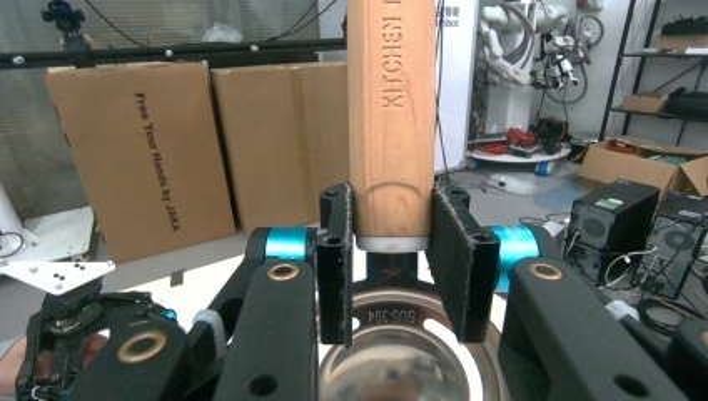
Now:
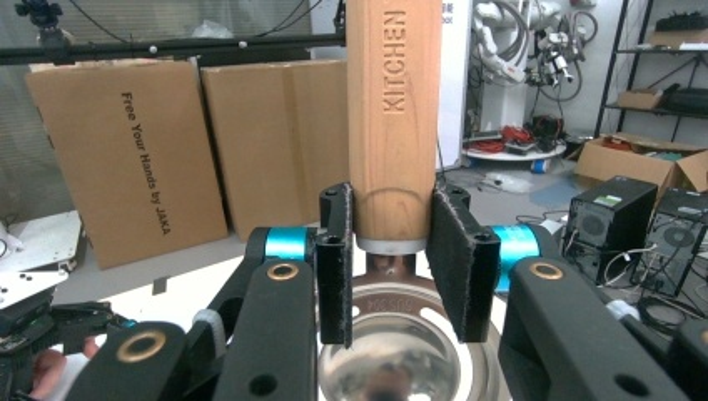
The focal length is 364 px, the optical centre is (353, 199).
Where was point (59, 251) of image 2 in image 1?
[72, 246]
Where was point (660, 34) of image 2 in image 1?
[666, 38]
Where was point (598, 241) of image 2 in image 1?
[599, 243]
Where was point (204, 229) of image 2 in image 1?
[212, 227]
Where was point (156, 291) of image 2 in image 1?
[174, 283]
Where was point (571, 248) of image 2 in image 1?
[573, 249]
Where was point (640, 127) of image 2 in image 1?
[645, 131]
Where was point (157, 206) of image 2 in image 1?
[168, 203]
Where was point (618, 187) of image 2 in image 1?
[620, 191]
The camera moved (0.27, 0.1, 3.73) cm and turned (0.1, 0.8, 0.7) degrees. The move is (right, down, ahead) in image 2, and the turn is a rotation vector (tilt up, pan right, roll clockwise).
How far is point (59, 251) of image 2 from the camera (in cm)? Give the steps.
Same point in image 1: (72, 246)
Lens distortion: small
Without the rotation = (72, 246) rotated by (-0.1, -0.8, -0.7) degrees = (64, 251)
Shift in x = 64 - 59 = 5 px, too small to triangulate
Depth ~ 190.9 cm
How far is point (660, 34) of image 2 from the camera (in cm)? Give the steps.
Same point in image 1: (666, 38)
Lens distortion: small
Without the rotation = (666, 38) rotated by (-0.1, -0.8, -0.7) degrees = (655, 37)
Shift in x = 655 - 660 = -5 px, too small to triangulate
Depth ~ 218.1 cm
